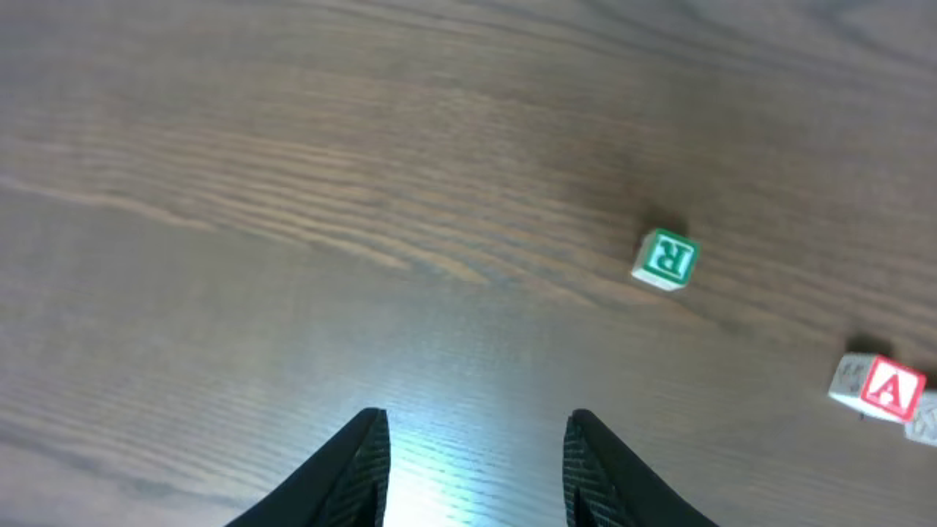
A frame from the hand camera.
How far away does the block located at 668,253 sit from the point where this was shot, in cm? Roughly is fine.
Approximately 30 cm.
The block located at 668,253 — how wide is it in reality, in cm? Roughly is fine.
It measures about 3 cm.
